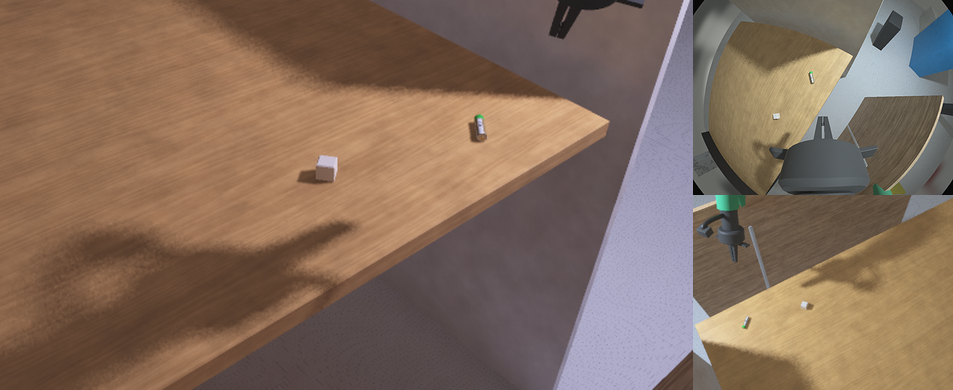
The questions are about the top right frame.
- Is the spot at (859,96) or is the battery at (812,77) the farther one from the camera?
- The spot at (859,96)
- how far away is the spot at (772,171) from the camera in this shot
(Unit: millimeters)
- 436 mm
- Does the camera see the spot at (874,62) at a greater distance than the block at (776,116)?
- Yep
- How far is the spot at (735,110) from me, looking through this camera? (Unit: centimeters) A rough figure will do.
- 47 cm
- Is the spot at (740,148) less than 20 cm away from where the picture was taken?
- Nope
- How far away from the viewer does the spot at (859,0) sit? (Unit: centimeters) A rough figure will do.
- 16 cm
